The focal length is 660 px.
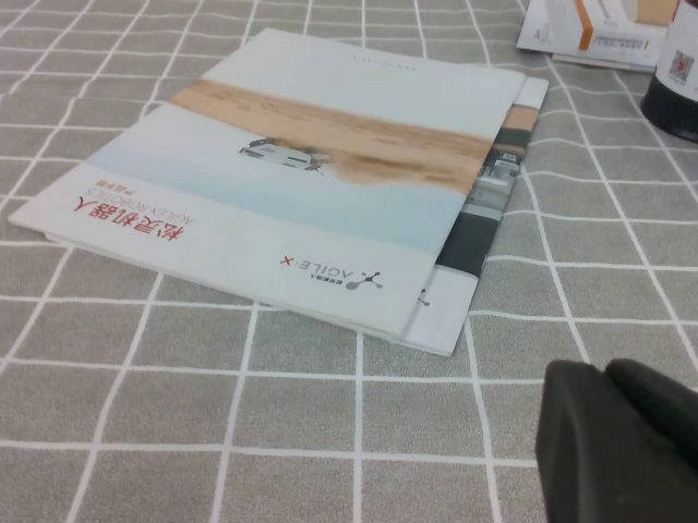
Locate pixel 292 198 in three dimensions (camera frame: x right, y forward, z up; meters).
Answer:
(-0.032, 0.358, 0.038)

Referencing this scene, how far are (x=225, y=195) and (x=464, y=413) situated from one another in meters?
0.186

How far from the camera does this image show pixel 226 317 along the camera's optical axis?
0.971 ft

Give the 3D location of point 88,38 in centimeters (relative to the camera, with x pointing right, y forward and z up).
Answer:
(-21.6, 54.9, 18.9)

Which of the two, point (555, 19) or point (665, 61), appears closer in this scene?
point (665, 61)

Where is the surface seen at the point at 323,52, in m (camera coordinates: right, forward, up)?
(-0.021, 0.506, 0.164)

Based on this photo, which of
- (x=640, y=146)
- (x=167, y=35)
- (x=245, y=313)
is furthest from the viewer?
(x=167, y=35)

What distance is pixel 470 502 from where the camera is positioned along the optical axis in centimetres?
22.1

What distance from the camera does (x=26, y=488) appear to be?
23.9 cm

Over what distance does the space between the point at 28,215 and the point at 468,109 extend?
0.268 metres

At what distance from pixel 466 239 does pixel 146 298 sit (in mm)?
155

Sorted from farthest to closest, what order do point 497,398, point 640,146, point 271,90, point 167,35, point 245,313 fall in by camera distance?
point 167,35, point 271,90, point 640,146, point 245,313, point 497,398

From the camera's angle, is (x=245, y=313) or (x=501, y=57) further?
(x=501, y=57)

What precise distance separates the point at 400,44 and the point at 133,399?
36.3cm

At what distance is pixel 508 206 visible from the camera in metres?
0.352

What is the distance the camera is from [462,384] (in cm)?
25.9

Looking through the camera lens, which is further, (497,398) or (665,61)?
(665,61)

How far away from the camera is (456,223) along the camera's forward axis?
0.337 m

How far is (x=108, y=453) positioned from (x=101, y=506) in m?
0.021

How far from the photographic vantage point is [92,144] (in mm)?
416

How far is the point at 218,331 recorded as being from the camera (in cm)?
28.9

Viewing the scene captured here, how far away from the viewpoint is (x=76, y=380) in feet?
0.900

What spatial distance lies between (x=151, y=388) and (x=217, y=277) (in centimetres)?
6.6
